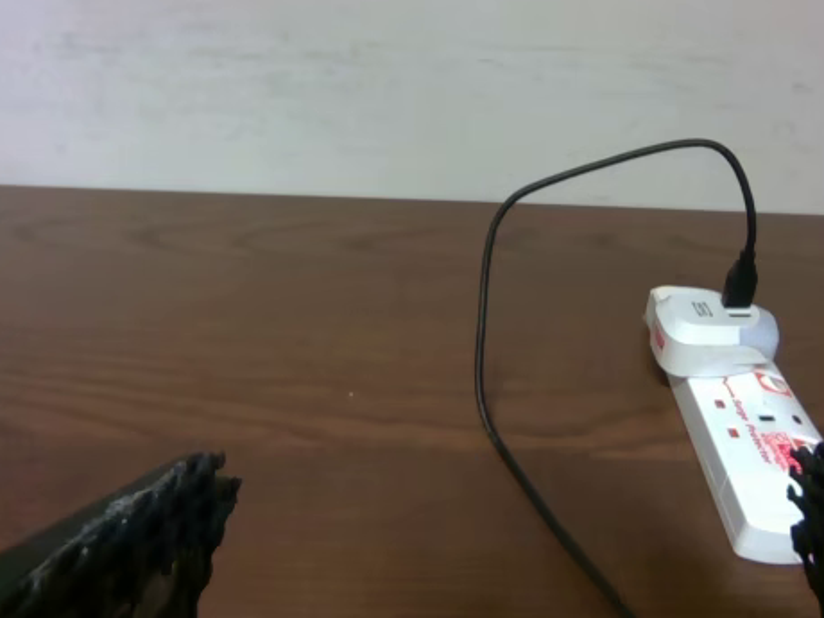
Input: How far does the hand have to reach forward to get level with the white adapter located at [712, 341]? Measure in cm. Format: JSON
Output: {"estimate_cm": 22.1}
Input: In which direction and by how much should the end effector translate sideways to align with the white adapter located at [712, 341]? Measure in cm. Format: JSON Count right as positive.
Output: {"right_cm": 12.2}
